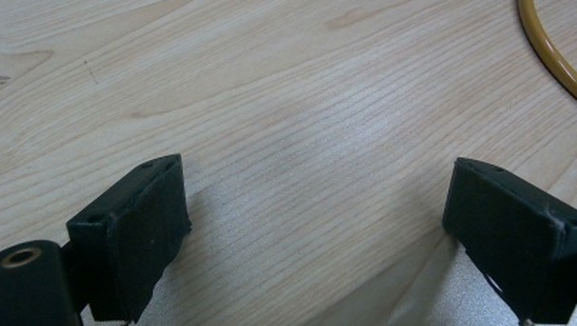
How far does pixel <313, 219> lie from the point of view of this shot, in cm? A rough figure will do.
11 centimetres
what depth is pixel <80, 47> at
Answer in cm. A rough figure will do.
19 centimetres
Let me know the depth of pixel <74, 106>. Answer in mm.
155 millimetres
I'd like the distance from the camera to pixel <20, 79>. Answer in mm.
169 millimetres
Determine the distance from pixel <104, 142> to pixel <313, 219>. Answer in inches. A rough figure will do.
4 inches
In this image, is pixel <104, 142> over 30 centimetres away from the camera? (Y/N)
N
